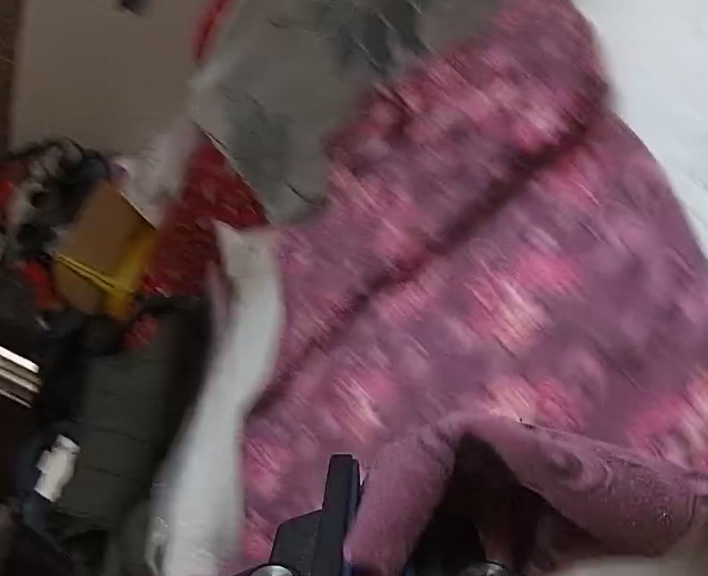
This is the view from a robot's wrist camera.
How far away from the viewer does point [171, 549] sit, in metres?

0.655 metres

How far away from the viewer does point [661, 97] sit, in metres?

0.233 metres

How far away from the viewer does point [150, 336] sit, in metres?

0.949 metres

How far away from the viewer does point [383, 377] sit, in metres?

0.330 metres

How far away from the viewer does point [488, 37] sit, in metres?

0.425 metres

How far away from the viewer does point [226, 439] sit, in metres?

0.657 metres

